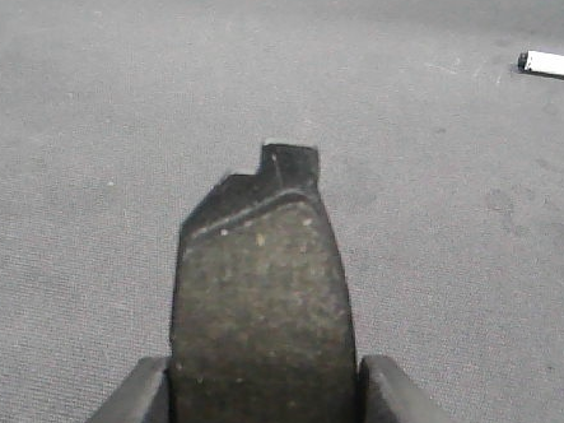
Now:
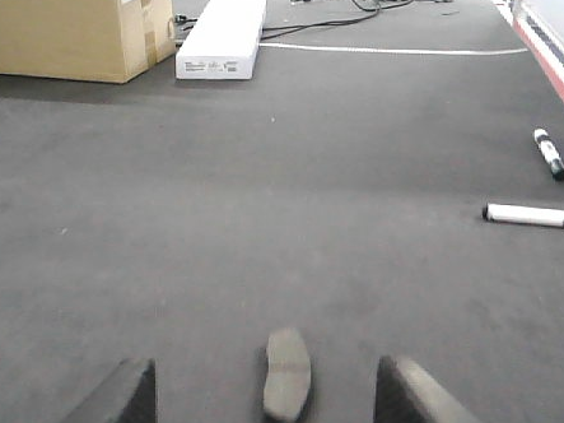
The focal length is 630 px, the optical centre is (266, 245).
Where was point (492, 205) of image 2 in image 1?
[532, 51]
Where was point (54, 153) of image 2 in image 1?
out of view
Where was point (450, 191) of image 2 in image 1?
[481, 27]
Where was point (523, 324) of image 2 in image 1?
[555, 227]
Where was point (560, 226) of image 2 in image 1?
out of view
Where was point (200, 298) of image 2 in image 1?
[159, 178]
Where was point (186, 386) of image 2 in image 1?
[135, 305]
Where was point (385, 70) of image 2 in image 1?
out of view
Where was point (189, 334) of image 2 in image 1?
[142, 230]
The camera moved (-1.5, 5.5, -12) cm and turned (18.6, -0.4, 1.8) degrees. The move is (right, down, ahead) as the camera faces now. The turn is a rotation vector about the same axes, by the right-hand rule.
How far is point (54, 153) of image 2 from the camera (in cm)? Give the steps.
Same point in image 1: out of view, so can't triangulate
Depth by eye ~ 87.7 cm
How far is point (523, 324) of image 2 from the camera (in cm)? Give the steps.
Same point in image 1: (555, 227)
Lens distortion: small
Corrected for the turn = (555, 227) rotated by (-18.6, 0.4, -1.8) degrees = (575, 428)
Shift in y = 428 - 324 = 104 px
Pixels from centre = 428 - 245 = 183 px
Depth = (focal length * move down - pixels from centre * move ahead) / shift = (630 * 5.5 - 183 * (-12)) / 104 = (3465 - (-2196)) / 104 = 5661 / 104 = 54.4 cm
